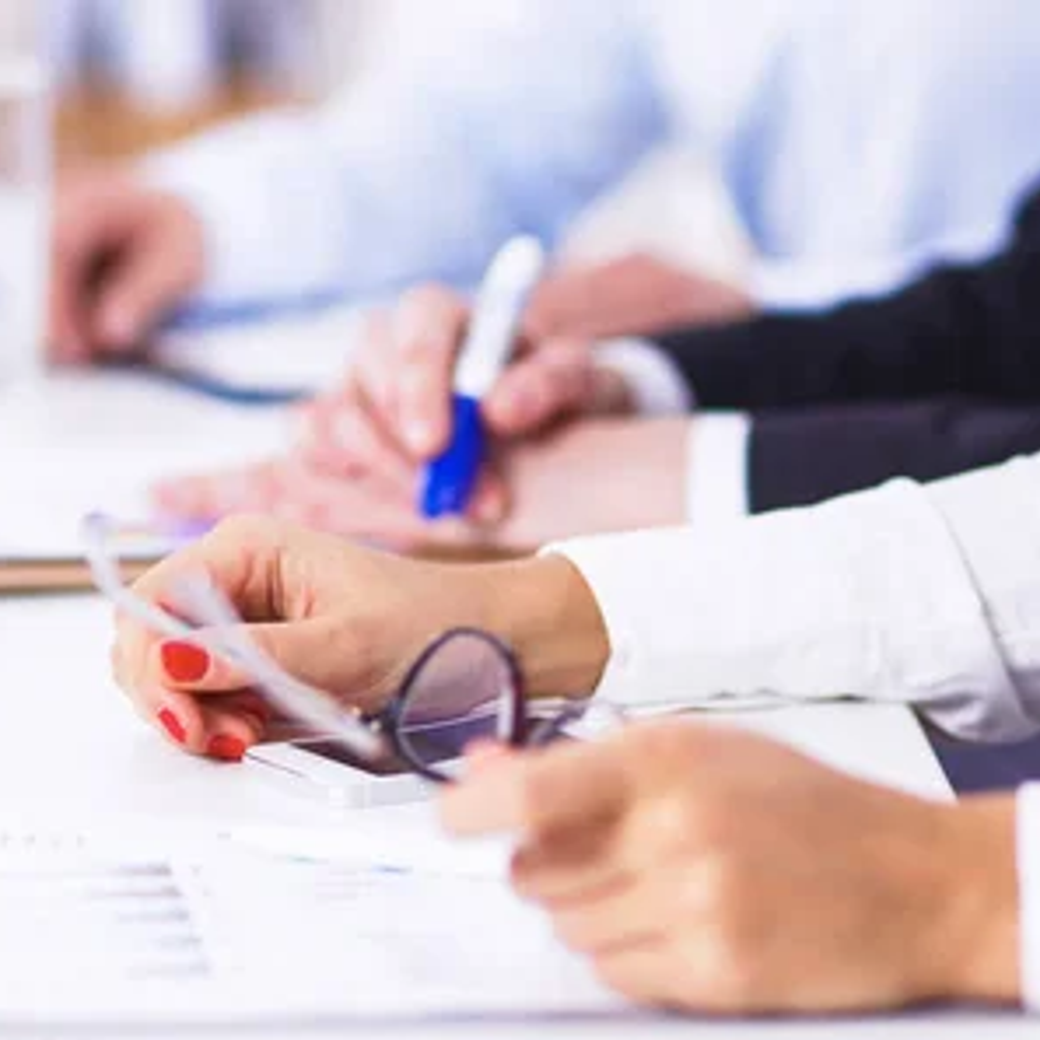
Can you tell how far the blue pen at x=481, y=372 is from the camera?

149 centimeters

